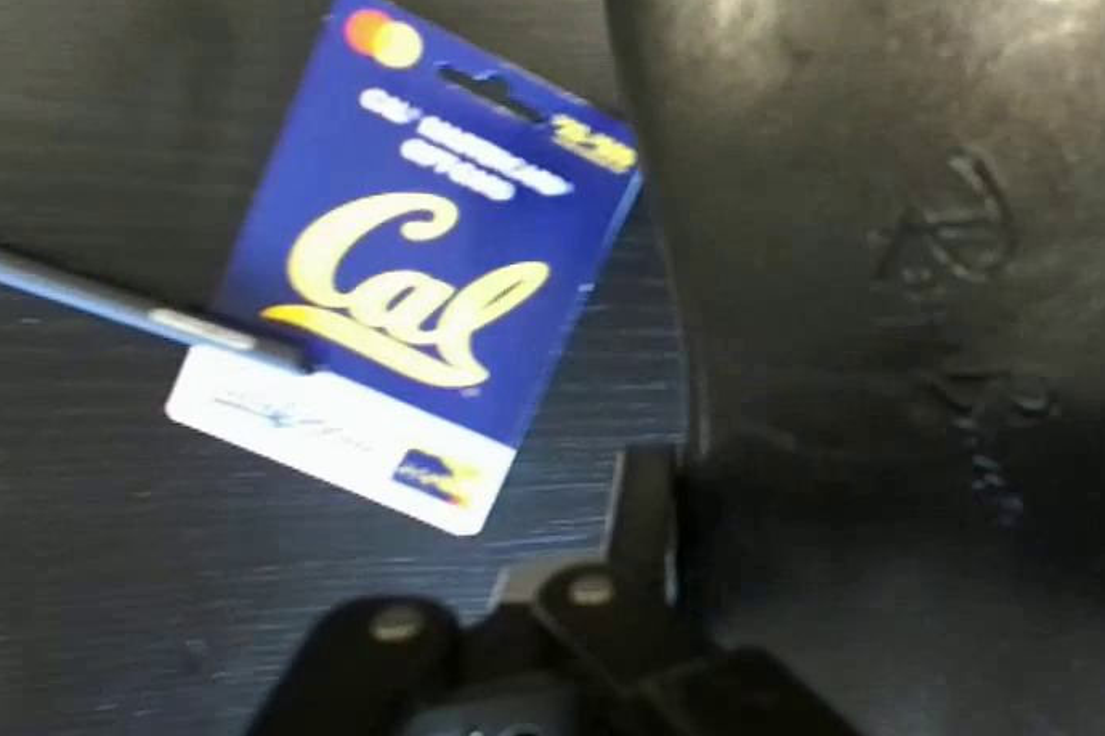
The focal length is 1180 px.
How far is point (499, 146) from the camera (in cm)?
33.1
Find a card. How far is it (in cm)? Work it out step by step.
Position in the image: (448, 191)
Endpoints: (325, 481), (500, 60)
Span in the image = sqrt((500 - 325)^2 + (481 - 60)^2) = 456 px
Actual span: about 13.4 cm
Distance = focal length * actual span / span in the image = 1180 * 13.4 / 456 = 34.7 cm
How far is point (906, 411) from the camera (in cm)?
13.8
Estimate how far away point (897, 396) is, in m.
0.138
